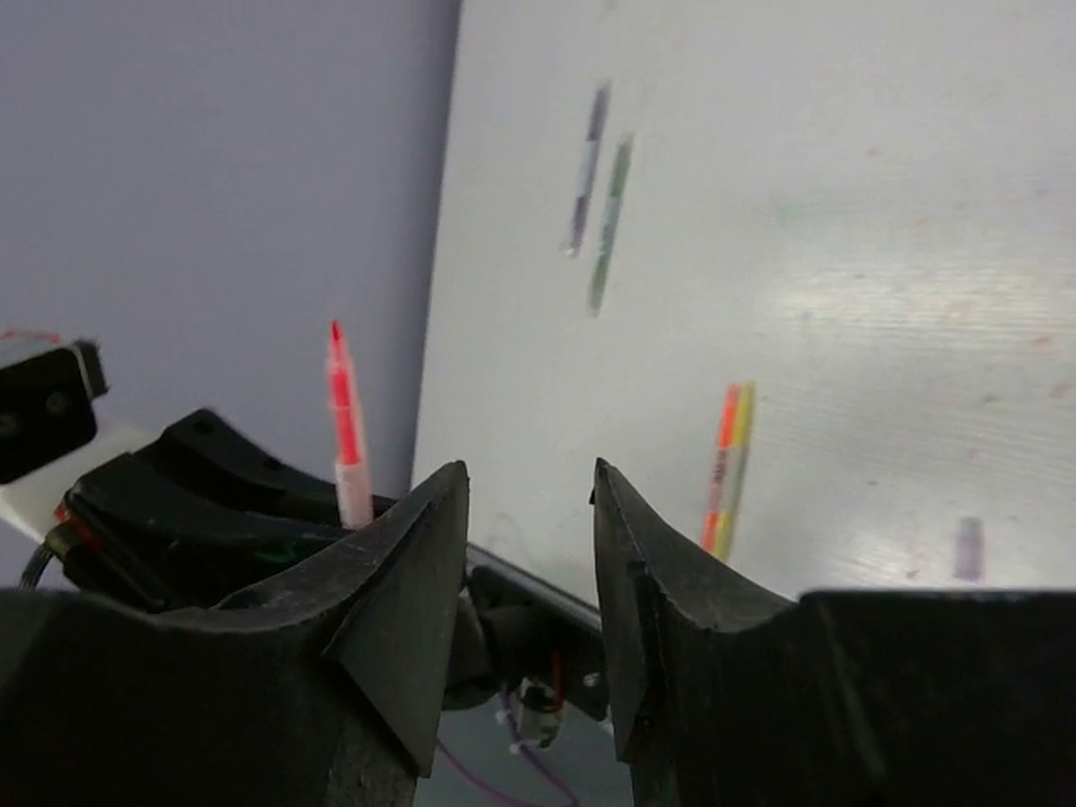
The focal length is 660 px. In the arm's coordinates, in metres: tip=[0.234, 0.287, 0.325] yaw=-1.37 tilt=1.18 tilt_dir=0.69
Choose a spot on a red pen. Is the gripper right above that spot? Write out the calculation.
Red pen: pixel (353, 471)
Spot straight below the gripper: (988, 464)
Gap right in the picture ≈ -0.083 m
Gap up in the picture ≈ 0.000 m
Picture right, in the arm's axes = (cos(yaw), sin(yaw)) = (cos(-1.37), sin(-1.37)) = (0.199, -0.980)
Picture up, in the arm's axes = (-sin(yaw), cos(yaw)) = (0.980, 0.199)
Move = gap right * picture right + gap up * picture up = -0.083 * (0.199, -0.980) + 0.000 * (0.980, 0.199) = (-0.017, 0.081) m
Goal = tip + move = (0.234, 0.287) + (-0.017, 0.081) = (0.217, 0.368) m
Length of the move = sqrt((-0.017)^2 + 0.081^2) = 0.083 m
Lined up (within 0.02 m)? 0.083 >= 0.02, so no
